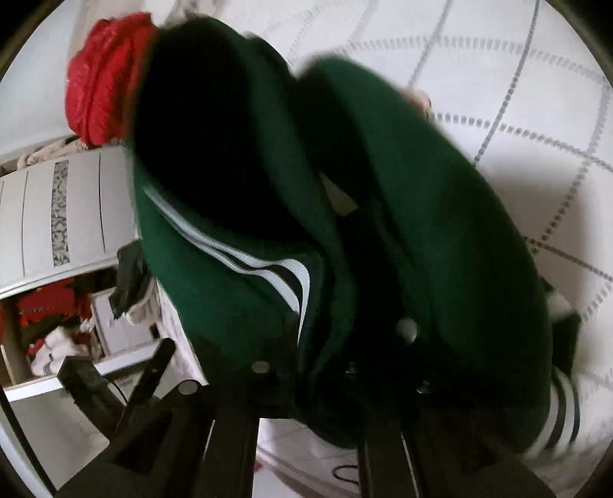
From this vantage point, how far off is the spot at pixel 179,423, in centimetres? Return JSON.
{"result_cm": 5.4}

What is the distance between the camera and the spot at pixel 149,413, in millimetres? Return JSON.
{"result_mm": 55}

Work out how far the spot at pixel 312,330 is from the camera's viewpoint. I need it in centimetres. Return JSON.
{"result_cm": 9.5}

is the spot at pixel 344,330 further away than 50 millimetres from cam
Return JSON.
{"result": true}

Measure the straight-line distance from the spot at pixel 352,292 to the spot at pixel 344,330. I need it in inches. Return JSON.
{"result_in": 0.6}

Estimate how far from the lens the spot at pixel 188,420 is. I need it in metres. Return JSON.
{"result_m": 0.056}

